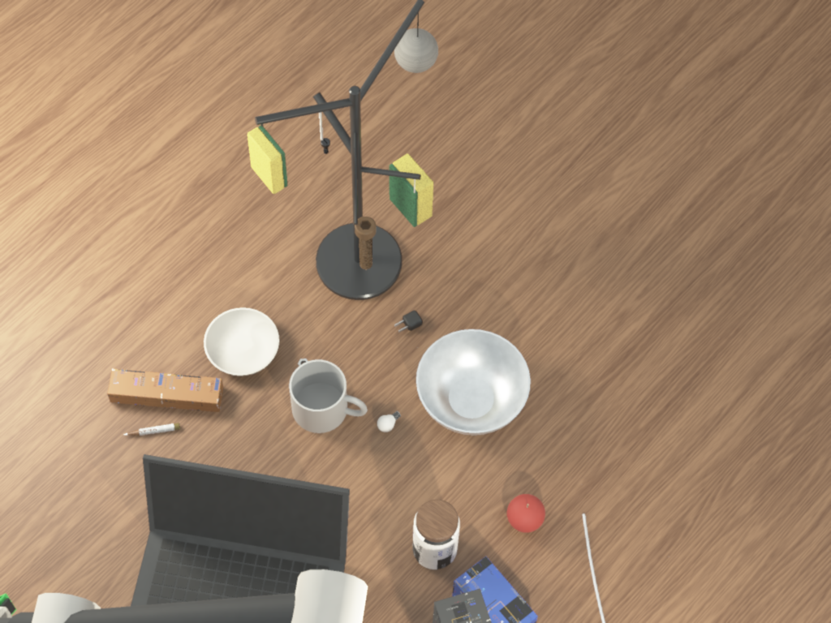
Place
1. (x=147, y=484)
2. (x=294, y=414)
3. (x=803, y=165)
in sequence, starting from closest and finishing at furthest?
1. (x=147, y=484)
2. (x=294, y=414)
3. (x=803, y=165)

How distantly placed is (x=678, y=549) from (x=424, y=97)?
0.935m

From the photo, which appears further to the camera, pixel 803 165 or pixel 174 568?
pixel 803 165

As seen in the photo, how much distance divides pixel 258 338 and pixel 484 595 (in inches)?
23.26

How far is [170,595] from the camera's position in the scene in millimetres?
2666

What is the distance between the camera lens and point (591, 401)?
2.842 meters

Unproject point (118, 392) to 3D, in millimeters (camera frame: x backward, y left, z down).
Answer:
(-2797, 477, 130)

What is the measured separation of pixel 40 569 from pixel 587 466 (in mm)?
876

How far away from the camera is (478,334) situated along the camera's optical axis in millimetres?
2823

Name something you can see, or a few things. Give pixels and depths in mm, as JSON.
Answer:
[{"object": "sponge", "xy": [405, 191], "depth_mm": 2725}, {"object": "plug", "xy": [411, 321], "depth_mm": 2879}]

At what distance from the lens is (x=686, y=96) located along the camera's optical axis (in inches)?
122.76

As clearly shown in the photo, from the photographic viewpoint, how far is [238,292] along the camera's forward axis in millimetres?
2922

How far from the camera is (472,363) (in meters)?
2.854

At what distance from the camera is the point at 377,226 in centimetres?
296.9

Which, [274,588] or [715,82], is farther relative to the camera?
[715,82]

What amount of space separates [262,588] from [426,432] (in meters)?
0.368

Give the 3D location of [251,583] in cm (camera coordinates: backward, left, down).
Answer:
(-267.8, 25.2, 41.9)

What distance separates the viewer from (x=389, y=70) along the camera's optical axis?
3133 mm
